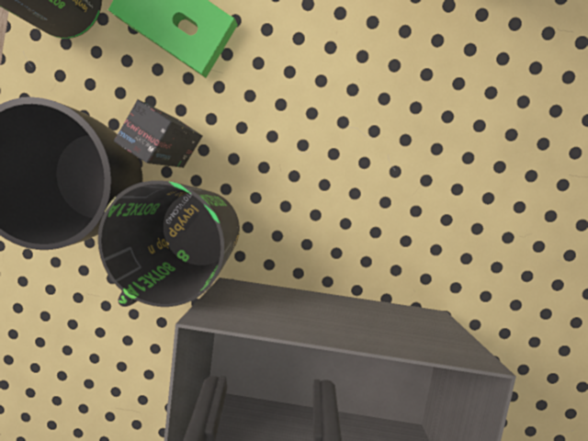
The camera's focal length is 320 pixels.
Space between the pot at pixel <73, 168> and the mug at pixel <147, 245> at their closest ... 1.1 centimeters
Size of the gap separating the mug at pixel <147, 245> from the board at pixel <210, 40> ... 10.3 centimeters
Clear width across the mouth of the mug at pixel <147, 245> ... 8.7 centimeters
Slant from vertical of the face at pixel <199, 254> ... 90°
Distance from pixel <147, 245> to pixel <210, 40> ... 19.0 centimeters
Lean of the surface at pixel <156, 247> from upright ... 6°
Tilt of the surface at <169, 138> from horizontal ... 90°
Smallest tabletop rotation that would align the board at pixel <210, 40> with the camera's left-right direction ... 34°
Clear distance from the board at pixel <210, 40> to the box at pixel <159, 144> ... 4.6 centimeters
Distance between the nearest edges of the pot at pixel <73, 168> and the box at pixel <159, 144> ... 0.8 centimeters
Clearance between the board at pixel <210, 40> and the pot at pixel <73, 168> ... 8.6 centimeters
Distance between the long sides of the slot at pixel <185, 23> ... 1.3 centimeters
